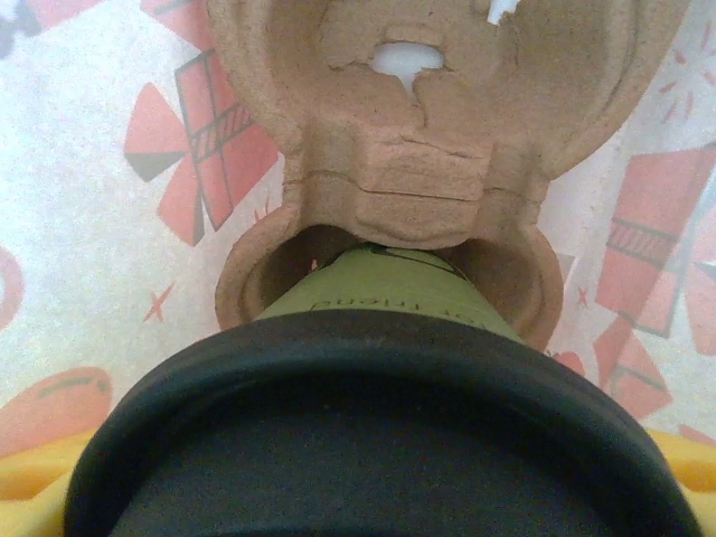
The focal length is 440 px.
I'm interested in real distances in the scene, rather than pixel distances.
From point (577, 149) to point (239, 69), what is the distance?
7.8cm

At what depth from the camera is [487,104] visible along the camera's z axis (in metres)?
0.119

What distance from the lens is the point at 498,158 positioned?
104 mm

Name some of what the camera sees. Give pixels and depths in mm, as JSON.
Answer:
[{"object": "takeout coffee", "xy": [380, 289], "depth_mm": 78}]

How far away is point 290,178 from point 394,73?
0.060m

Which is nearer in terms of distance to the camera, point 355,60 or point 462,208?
point 462,208

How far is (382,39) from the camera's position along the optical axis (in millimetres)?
132

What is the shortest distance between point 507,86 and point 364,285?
0.266 feet

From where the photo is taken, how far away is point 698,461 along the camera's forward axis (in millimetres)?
68

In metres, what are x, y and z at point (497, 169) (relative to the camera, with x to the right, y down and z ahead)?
(0.035, -0.024, 0.105)

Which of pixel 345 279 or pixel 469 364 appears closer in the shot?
pixel 469 364

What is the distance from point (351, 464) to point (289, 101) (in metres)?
0.081

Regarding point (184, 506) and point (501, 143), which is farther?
point (501, 143)

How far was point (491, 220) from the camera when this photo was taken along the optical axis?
0.109m

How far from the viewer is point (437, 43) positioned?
13.1cm

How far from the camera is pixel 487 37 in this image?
128 mm

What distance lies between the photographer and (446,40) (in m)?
0.130

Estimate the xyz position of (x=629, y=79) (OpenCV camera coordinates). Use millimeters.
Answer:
(61, -42, 97)
